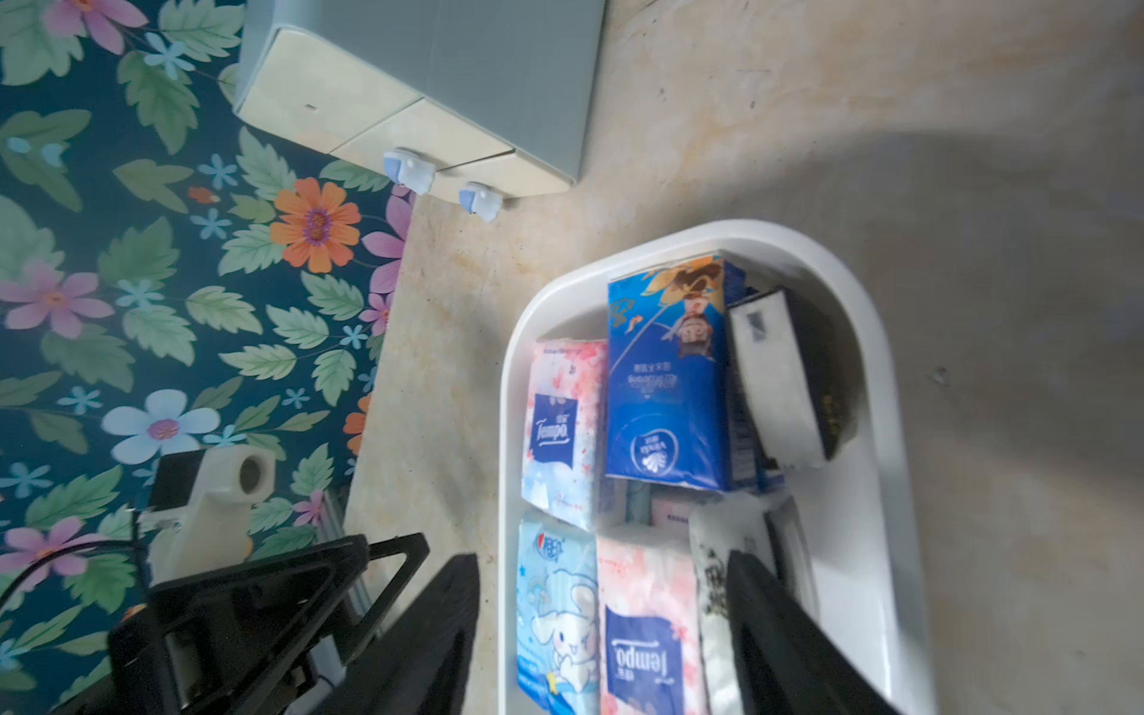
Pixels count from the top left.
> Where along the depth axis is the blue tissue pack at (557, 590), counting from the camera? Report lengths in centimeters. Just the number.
16.3
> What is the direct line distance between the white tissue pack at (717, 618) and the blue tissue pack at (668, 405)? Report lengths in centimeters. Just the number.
6.0
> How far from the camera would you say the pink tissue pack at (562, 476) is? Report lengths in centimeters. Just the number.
16.6
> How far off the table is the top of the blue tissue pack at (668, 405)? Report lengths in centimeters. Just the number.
6.5
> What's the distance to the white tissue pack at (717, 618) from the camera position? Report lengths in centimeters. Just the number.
11.8
